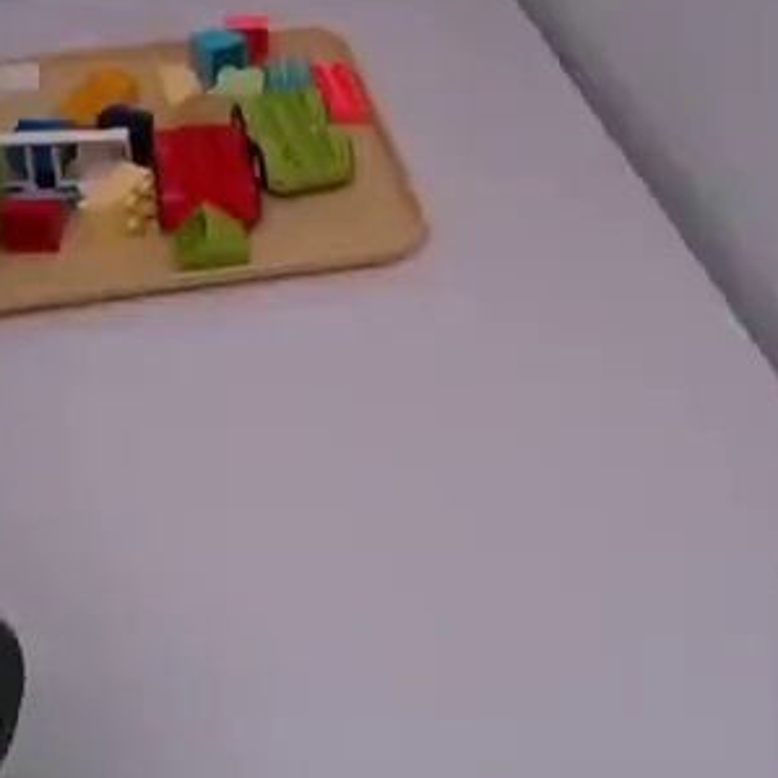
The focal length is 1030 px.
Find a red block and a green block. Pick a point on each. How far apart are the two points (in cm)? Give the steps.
Red block: pixel (29, 222), depth ≈ 59.4 cm
Green block: pixel (209, 240), depth ≈ 58.0 cm
Gap across the image ≈ 10.6 cm
Depth gap = 59.4 - 58.0 = 1.4 cm
Distance = sqrt(gap across the image^2 + depth gap^2) = sqrt(10.6^2 + 1.4^2) = 10.7 cm
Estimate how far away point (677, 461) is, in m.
0.497
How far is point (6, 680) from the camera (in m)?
0.215
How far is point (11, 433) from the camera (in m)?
0.510
